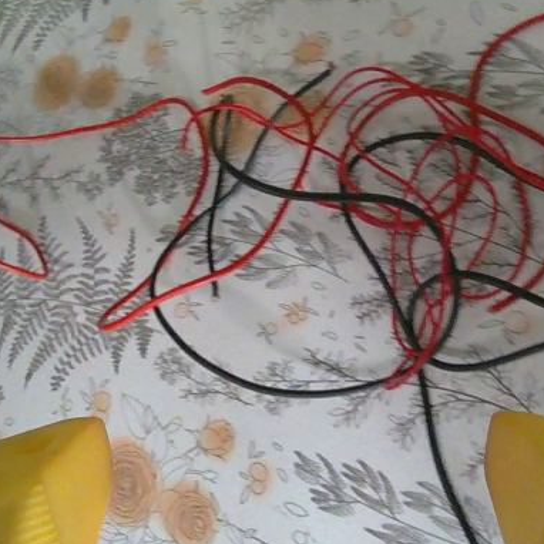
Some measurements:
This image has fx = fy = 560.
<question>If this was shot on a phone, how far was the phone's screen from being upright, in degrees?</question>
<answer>62</answer>
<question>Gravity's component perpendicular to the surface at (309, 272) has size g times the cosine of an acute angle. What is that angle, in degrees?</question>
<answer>0</answer>
